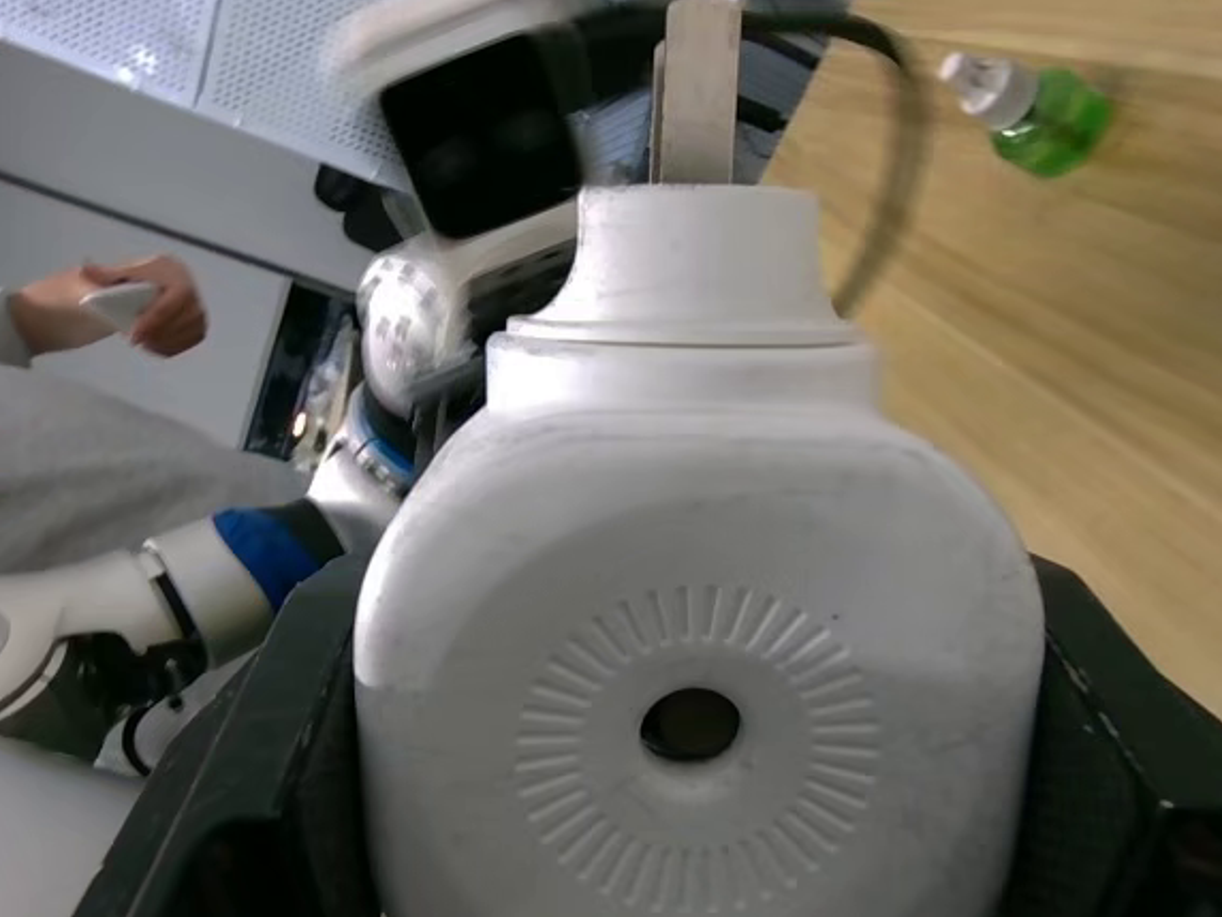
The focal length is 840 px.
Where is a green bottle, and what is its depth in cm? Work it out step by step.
Location: (1045, 116)
Opposite edges: (943, 64), (1095, 146)
Apparent size = sqrt((1095 - 943)^2 + (146 - 64)^2) = 173 px
Physical size: about 8.0 cm
Depth = focal length * physical size / apparent size = 840 * 8.0 / 173 = 38.8 cm
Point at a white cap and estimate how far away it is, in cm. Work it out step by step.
Location: (998, 88)
Opposite edges: (940, 68), (1030, 107)
Apparent size = sqrt((1030 - 940)^2 + (107 - 68)^2) = 98 px
Physical size: about 4.4 cm
Depth = focal length * physical size / apparent size = 840 * 4.4 / 98 = 37.7 cm
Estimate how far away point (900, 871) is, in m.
0.071
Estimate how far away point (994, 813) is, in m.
0.070
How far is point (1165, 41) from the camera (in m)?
0.366
